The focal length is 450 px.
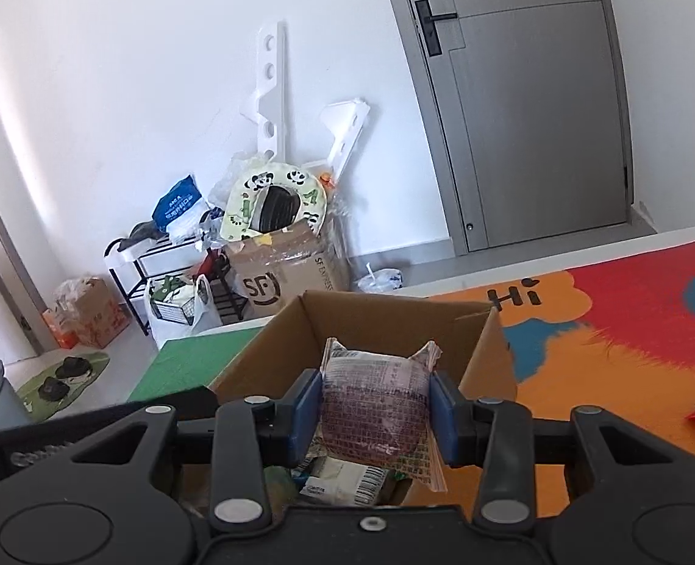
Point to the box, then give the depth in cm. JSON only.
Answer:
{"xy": [379, 320], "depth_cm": 32.1}

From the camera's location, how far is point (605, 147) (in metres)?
1.672

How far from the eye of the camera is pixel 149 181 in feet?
6.696

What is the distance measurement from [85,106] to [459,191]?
1.851 meters

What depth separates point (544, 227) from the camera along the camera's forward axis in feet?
6.250

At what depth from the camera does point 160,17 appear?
5.348ft

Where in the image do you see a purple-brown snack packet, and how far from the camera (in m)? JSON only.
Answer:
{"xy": [376, 394], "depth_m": 0.128}

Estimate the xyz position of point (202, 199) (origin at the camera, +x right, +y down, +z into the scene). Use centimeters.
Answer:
(-68.0, -38.3, 204.0)

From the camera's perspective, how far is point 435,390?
0.121 meters

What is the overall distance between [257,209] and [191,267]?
0.584 meters

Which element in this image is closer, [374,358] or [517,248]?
[374,358]

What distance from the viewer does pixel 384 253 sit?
6.820ft

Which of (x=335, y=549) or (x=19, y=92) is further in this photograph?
(x=19, y=92)

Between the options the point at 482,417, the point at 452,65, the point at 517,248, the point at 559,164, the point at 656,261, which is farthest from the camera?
the point at 517,248

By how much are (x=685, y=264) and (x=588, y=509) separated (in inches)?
18.18

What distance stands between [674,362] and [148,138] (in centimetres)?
215.8

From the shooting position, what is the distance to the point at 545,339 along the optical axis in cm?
37.1

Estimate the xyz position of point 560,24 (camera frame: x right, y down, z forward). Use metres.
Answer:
(0.831, -1.023, 1.450)

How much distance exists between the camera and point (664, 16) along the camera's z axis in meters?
0.994
